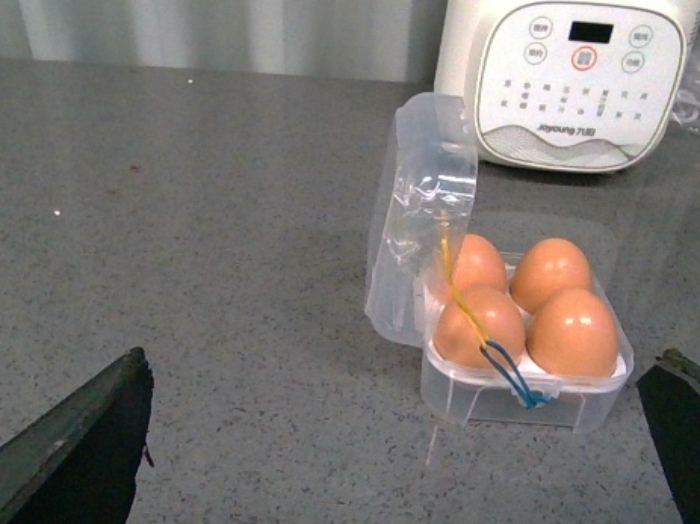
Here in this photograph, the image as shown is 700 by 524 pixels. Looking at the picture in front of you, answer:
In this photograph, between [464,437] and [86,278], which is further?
[86,278]

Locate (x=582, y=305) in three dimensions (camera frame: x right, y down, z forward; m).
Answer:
(0.108, 0.020, 0.282)

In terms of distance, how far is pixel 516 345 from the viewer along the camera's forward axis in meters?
0.28

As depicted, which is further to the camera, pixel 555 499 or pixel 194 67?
pixel 194 67

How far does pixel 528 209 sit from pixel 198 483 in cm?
34.2

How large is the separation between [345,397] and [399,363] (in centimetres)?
4.0

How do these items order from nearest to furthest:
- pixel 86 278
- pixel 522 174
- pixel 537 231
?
pixel 86 278, pixel 537 231, pixel 522 174

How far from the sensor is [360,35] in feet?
2.37

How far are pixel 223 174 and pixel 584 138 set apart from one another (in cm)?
30.4

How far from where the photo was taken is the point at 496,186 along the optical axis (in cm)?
52.3

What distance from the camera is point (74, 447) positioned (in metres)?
0.07

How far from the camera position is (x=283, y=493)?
0.26m

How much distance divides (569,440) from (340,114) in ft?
1.48

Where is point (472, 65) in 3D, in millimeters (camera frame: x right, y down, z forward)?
(100, -161, 489)

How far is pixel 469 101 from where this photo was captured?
0.50 metres

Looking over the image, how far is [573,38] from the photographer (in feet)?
1.50

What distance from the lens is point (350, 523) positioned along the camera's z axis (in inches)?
9.91

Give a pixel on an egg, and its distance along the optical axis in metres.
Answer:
(573, 331), 0.276 metres
